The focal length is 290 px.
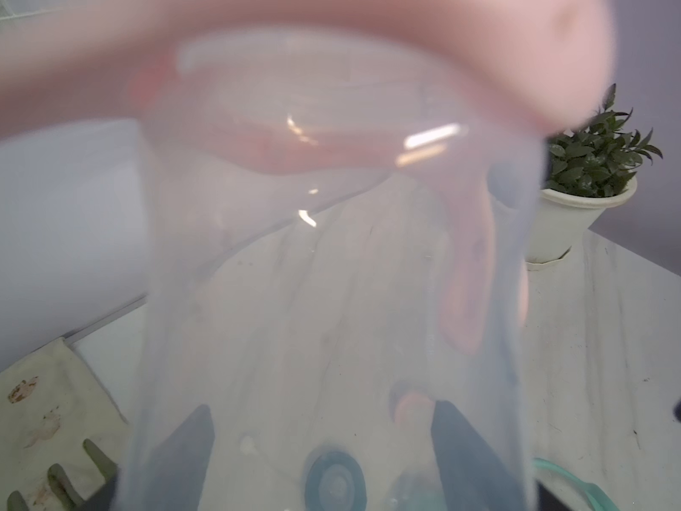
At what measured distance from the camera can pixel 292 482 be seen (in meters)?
0.061

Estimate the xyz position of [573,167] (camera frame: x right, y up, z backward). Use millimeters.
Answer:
(306, 109, -393)

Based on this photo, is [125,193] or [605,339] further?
[605,339]

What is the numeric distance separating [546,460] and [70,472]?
52.0cm

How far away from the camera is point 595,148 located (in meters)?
0.387

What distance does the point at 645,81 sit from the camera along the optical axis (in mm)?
457

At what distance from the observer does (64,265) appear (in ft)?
1.221

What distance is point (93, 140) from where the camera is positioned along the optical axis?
0.322 metres

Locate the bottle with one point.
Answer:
[321, 287]

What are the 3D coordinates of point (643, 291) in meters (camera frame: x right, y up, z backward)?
(0.464, -0.051, -0.468)

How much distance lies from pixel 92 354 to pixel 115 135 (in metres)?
0.287

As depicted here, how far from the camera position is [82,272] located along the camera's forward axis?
39.2 cm

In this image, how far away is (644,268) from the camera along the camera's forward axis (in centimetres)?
49.5

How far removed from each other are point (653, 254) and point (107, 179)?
889mm

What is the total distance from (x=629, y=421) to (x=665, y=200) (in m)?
0.367

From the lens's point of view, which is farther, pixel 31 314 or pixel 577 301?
pixel 577 301

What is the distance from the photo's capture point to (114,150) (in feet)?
1.118
